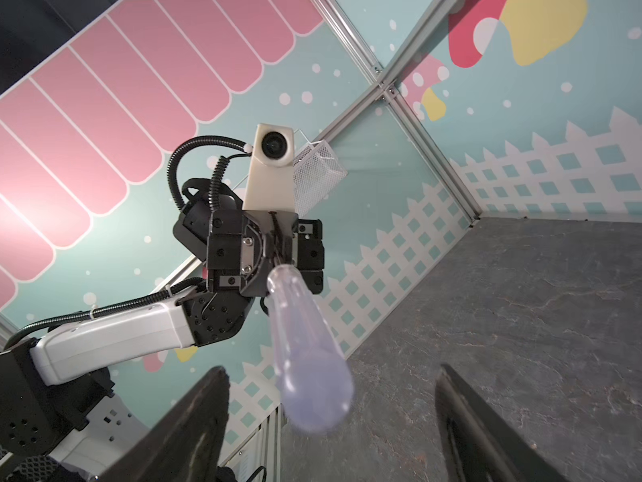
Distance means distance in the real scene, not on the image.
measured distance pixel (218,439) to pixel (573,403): 0.39 m
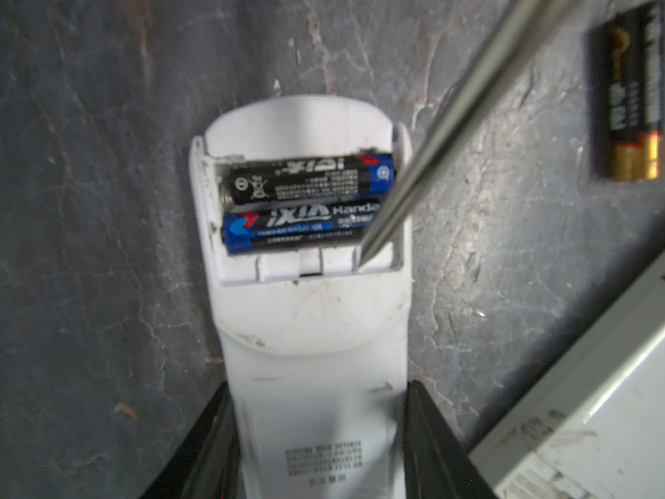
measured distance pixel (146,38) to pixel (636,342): 0.17 m
